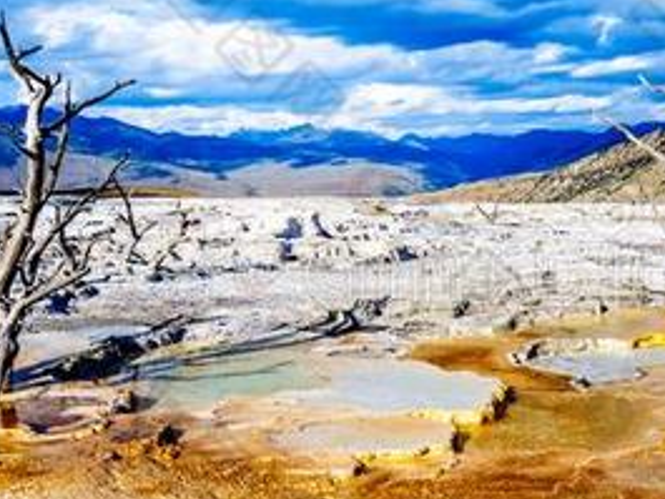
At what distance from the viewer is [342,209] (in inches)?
1468

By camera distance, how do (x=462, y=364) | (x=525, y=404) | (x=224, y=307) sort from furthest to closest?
(x=224, y=307)
(x=462, y=364)
(x=525, y=404)

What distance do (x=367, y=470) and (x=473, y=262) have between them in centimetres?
1651

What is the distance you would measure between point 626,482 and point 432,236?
856 inches

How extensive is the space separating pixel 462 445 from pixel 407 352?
497cm

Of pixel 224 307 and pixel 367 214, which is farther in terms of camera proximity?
pixel 367 214

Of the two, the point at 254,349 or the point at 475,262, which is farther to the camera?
the point at 475,262

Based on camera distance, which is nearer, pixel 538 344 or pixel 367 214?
pixel 538 344

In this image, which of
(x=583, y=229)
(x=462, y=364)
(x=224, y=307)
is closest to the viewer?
(x=462, y=364)

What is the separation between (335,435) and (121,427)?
6.96 ft

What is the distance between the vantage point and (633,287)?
20.7 metres

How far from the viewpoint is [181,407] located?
39.3ft

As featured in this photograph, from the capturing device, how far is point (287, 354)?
15133 millimetres

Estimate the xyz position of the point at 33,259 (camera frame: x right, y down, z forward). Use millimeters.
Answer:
(-3484, 119, 13499)

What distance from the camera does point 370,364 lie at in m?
14.3

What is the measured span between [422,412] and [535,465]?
195cm

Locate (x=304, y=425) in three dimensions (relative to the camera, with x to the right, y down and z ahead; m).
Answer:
(-0.26, 1.71, 10.83)

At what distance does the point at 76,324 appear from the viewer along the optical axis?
17.5 meters

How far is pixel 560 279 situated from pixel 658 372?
8482 mm

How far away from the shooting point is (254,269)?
928 inches

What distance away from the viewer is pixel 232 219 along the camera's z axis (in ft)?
97.8

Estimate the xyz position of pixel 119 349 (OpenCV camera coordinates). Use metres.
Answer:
(-2.85, 1.36, 15.35)

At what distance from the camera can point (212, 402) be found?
12.3 metres
